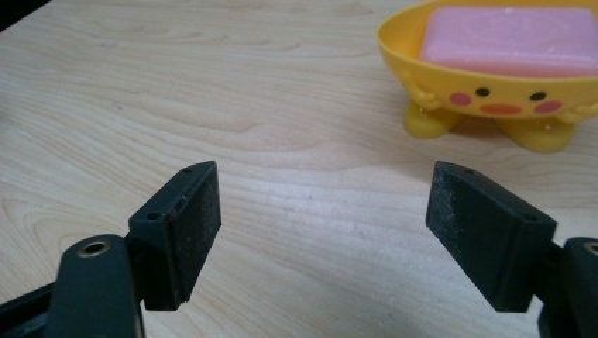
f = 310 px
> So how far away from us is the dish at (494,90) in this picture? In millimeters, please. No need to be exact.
134mm
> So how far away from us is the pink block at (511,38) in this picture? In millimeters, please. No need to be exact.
145mm
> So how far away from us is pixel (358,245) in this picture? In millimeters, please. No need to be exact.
156mm
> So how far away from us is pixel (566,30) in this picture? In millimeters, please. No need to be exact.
142mm
